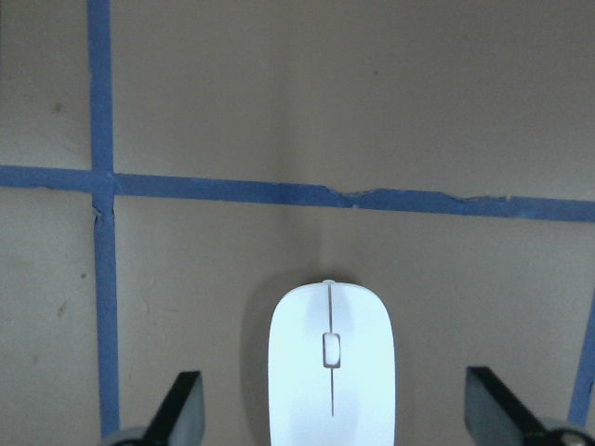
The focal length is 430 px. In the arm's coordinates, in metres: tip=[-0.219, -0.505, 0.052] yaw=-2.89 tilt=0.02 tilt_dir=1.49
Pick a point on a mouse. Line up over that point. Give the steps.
Mouse: at (331, 346)
Going straight down, the gripper lands at: (327, 347)
Error right in the picture ≈ 0.002 m
Error up in the picture ≈ 0.000 m
Picture right, in the arm's axes = (cos(yaw), sin(yaw)) = (cos(-2.89), sin(-2.89)) = (-0.969, -0.249)
Picture up, in the arm's axes = (-sin(yaw), cos(yaw)) = (0.249, -0.969)
Move = error right * picture right + error up * picture up = 0.002 * (-0.969, -0.249) + 0.000 * (0.249, -0.969) = (-0.002, 0.000) m
Target = tip + move = (-0.219, -0.505) + (-0.002, 0.000) = (-0.221, -0.505) m
Length of the move = sqrt((-0.002)^2 + 0.000^2) = 0.002 m
Lined up before the move (within 0.02 m)? 0.002 < 0.02, so yes
